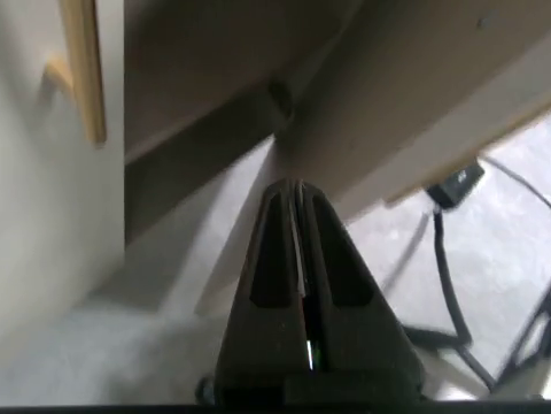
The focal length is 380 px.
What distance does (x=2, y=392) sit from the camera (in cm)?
53.1

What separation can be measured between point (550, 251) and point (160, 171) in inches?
47.15

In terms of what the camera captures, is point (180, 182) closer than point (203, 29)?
No

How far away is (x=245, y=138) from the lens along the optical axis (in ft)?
2.414

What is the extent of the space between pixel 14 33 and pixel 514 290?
1229 mm

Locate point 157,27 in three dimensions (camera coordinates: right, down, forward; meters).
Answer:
(-0.130, -0.198, 0.410)

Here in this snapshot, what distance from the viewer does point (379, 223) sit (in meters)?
0.923

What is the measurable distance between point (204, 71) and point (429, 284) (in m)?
0.773

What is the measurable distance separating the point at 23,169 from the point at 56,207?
0.073 m

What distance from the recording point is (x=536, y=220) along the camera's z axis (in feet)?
3.896

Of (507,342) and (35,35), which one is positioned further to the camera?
(507,342)

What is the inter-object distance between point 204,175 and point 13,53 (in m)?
0.526

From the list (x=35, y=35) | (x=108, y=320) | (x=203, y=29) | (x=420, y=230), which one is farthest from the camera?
(x=420, y=230)

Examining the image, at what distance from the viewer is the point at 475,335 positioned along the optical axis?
3.102 ft

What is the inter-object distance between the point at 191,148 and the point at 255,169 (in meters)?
0.199

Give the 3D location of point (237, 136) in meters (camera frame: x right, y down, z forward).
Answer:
(-0.075, -0.137, 0.730)

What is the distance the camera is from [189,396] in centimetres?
64.0

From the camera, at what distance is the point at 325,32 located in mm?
519

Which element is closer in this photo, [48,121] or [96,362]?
[48,121]

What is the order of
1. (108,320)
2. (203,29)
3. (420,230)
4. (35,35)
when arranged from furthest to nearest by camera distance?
(420,230) > (108,320) > (203,29) > (35,35)

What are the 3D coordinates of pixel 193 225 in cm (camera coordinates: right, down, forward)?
(-16.3, 3.8, 73.6)

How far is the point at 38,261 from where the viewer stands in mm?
336

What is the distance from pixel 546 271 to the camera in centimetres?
113.9
